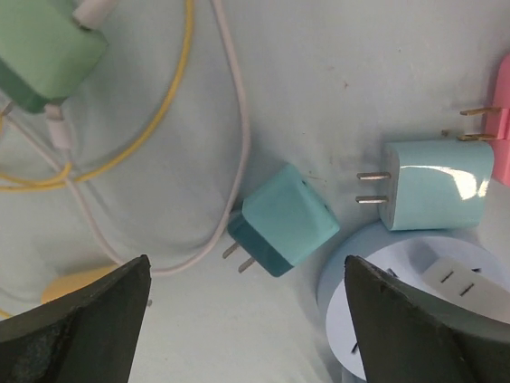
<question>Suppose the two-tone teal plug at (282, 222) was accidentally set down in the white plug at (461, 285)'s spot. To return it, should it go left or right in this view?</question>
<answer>left</answer>
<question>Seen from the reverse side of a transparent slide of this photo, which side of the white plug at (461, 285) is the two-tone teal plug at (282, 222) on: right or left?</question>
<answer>right</answer>
